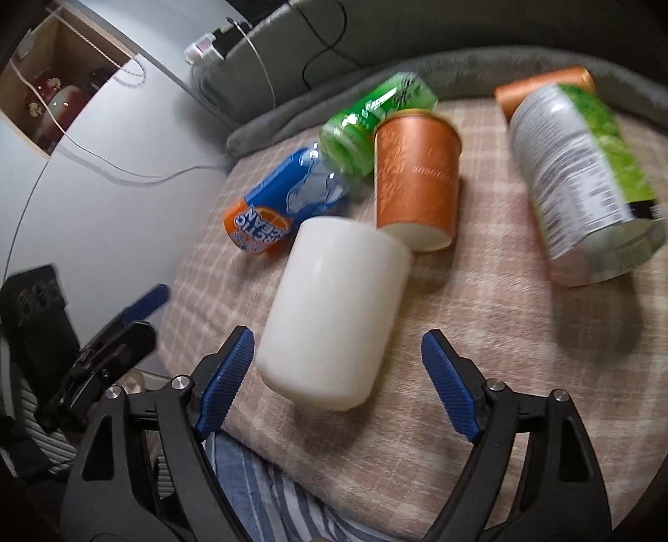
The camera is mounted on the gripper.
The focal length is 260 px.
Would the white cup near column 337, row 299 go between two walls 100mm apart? Yes
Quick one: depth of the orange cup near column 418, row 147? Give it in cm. 13.7cm
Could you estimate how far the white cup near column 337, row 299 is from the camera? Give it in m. 0.115m
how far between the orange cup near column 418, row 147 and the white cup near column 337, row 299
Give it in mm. 100mm
